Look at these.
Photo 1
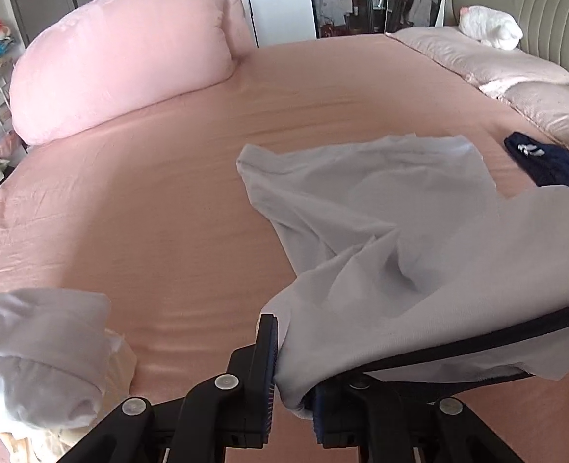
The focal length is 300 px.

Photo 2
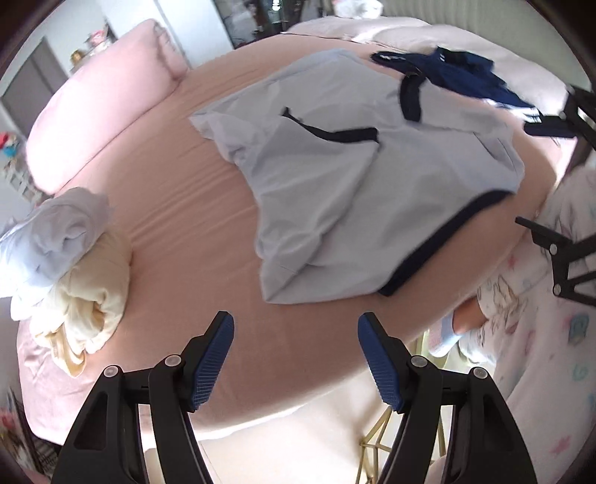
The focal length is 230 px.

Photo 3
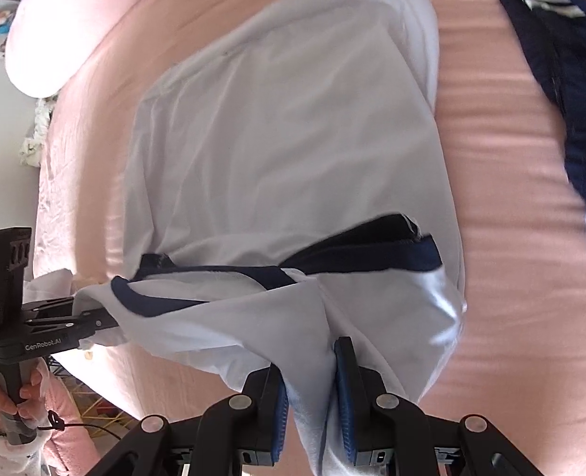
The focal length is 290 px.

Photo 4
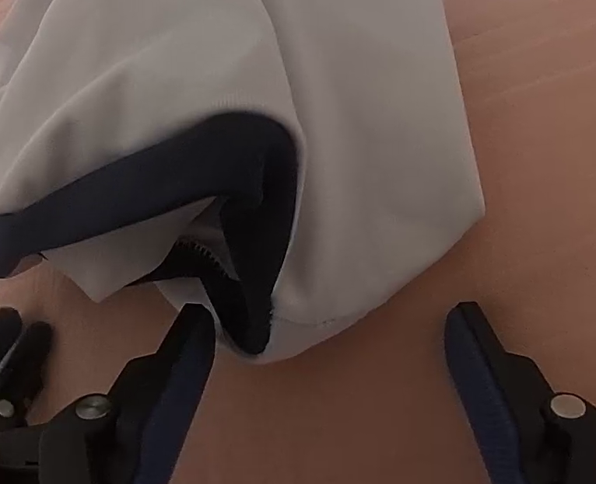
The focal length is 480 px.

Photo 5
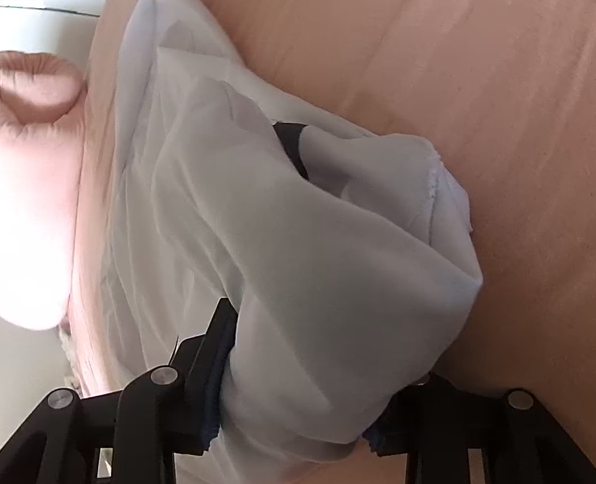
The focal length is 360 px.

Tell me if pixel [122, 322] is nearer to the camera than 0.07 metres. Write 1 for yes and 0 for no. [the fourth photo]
0

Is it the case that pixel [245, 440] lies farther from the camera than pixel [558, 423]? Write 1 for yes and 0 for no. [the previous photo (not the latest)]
1

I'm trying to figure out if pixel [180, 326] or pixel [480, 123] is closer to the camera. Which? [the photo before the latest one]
Pixel [180, 326].

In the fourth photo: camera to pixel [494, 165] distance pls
0.121 metres.

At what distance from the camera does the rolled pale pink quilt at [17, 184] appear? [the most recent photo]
0.647 metres.

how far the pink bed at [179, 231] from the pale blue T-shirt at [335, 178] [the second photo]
0.173 metres.

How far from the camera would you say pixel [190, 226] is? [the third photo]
0.278 metres.

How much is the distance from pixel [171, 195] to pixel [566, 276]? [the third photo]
0.359 metres.

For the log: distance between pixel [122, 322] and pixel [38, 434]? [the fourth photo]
0.092 metres.

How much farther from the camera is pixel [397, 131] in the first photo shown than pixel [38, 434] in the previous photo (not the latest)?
0.388 metres.

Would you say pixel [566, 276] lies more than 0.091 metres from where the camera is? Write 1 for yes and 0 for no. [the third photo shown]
1

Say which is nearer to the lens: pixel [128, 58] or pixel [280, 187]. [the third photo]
Pixel [280, 187].

